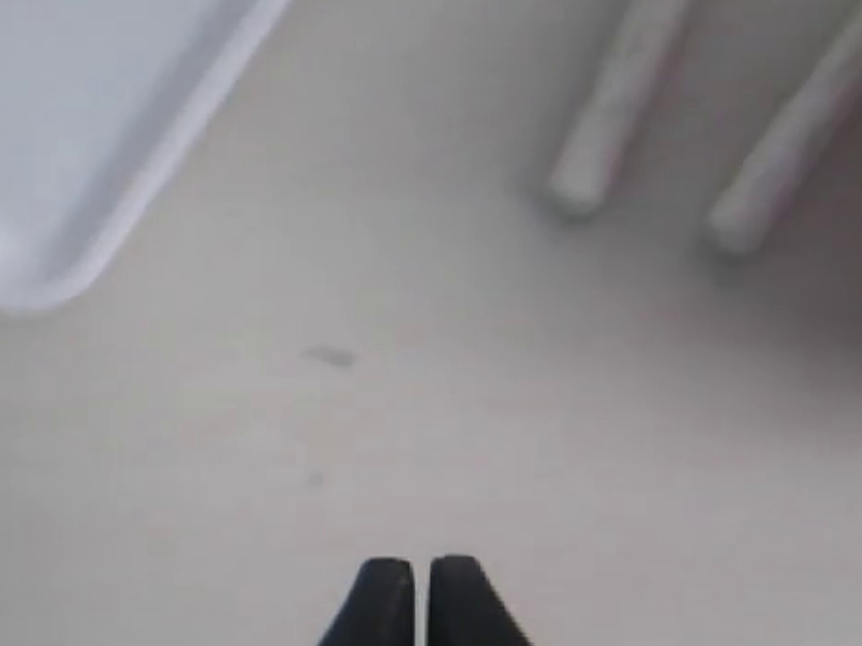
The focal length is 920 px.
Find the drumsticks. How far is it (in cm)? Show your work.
Pixel: (630, 73)
Endpoints: (597, 68), (651, 93)
Span in pixels = √((651 - 597)² + (93 - 68)²) = 60 px
True span ≈ 1.4 cm
Depth = focal length × true span / span in pixels = 920 × 1.4 / 60 = 21.5 cm
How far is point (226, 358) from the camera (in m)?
0.251
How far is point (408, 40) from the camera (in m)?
0.233
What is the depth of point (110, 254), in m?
0.247
